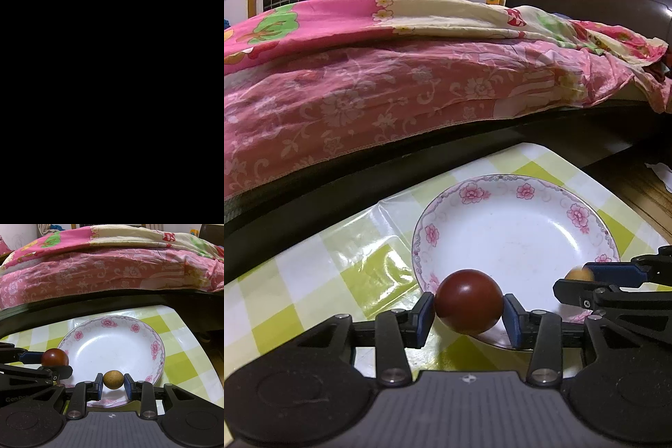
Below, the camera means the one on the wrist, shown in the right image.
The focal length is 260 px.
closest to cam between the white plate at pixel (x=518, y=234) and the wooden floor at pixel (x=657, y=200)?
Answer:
the white plate
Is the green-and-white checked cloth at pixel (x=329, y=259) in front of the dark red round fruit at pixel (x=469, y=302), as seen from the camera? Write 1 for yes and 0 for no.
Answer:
0
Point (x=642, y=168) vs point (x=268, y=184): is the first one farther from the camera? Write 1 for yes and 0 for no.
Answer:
1
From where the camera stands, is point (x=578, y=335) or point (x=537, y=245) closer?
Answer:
point (x=578, y=335)
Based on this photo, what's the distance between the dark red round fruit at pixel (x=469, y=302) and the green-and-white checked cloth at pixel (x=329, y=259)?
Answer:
about 16.4 centimetres
